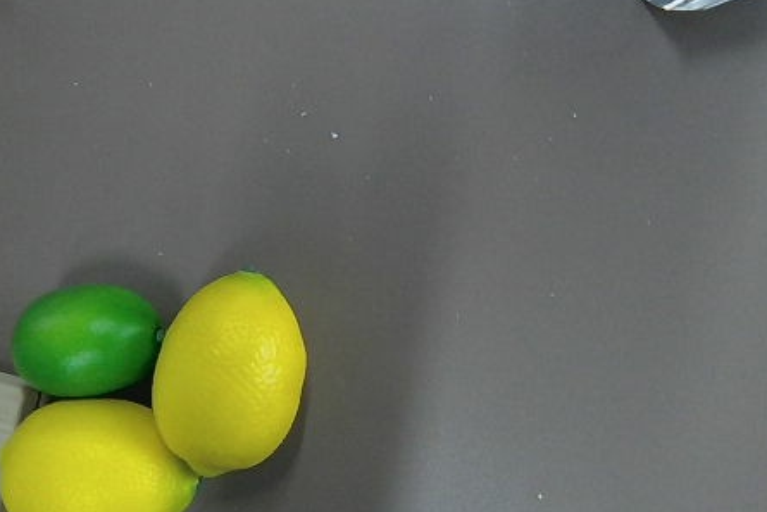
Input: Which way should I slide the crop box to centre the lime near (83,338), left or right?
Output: left
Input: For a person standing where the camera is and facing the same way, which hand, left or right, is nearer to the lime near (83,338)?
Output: left
